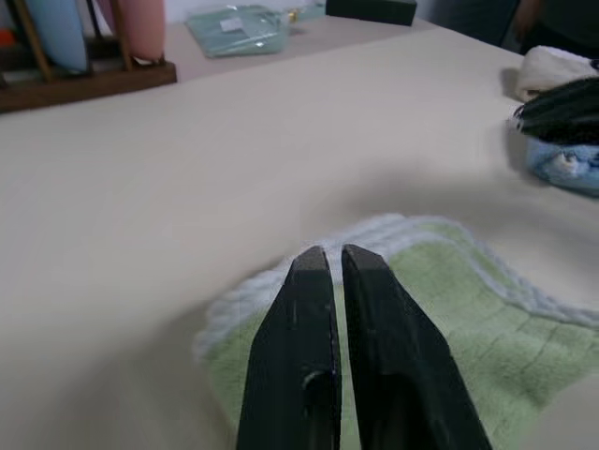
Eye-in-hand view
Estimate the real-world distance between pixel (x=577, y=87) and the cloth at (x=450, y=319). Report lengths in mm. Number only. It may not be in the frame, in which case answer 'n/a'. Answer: 127
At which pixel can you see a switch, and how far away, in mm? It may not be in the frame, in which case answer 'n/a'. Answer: n/a
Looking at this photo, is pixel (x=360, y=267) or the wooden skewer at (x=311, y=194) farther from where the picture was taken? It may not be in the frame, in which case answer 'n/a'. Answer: n/a
